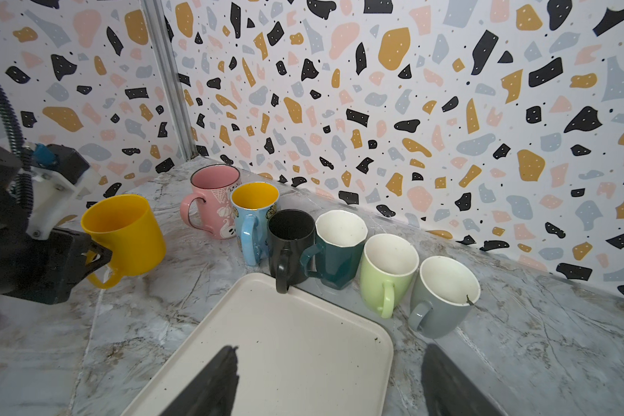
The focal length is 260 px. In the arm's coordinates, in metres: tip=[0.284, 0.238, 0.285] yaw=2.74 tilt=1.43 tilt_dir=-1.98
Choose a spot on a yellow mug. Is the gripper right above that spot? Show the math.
Yellow mug: at (124, 231)
Going straight down, the gripper lands: below the picture
Error right in the picture ≈ -0.273 m
Error up in the picture ≈ 0.228 m
Picture right, in the arm's axes = (cos(yaw), sin(yaw)) = (cos(2.74), sin(2.74)) = (-0.920, 0.391)
Picture up, in the arm's axes = (-sin(yaw), cos(yaw)) = (-0.391, -0.920)
Move = error right * picture right + error up * picture up = -0.273 * (-0.920, 0.391) + 0.228 * (-0.391, -0.920) = (0.162, -0.317) m
Target = tip + move = (0.284, 0.238) + (0.162, -0.317) = (0.446, -0.079) m
Distance to move = sqrt(0.162^2 + (-0.317)^2) = 0.356 m
Lined up (within 0.02 m)? 0.356 >= 0.02, so no
